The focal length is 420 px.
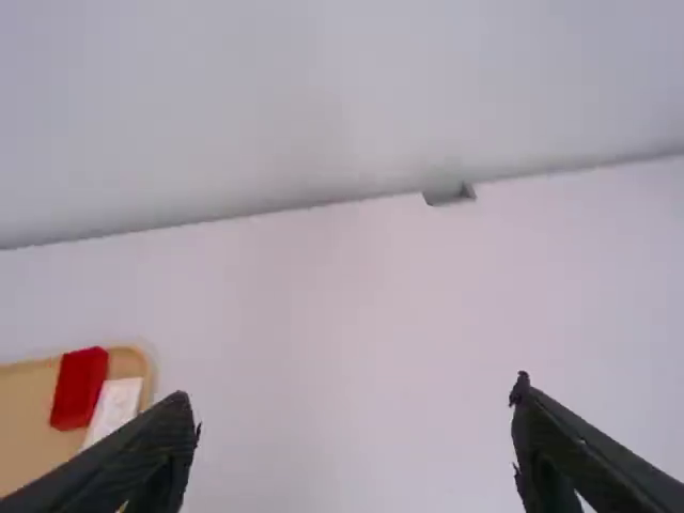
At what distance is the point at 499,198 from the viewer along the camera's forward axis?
540 millimetres

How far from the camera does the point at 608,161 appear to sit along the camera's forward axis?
589mm

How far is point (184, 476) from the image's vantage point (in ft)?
0.294

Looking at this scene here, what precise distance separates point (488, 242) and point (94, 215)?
47.5 centimetres

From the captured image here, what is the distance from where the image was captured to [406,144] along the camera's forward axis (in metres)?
0.510

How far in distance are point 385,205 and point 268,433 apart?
1.002 ft

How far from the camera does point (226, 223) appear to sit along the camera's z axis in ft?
1.688

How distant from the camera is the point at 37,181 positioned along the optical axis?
459 millimetres

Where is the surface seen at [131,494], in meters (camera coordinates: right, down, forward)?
(-0.037, 0.040, 0.070)

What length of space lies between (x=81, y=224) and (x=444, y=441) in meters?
0.484

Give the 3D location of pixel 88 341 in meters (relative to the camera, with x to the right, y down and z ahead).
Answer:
(-0.259, 0.080, 0.407)

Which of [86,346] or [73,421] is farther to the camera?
[86,346]

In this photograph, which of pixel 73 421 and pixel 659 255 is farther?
pixel 659 255

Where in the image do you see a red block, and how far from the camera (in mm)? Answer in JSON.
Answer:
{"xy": [80, 388], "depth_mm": 349}

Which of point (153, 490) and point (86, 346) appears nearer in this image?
point (153, 490)

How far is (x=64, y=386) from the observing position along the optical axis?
35.0 cm

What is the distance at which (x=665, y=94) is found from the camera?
0.520m

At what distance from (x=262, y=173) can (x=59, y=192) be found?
0.231m
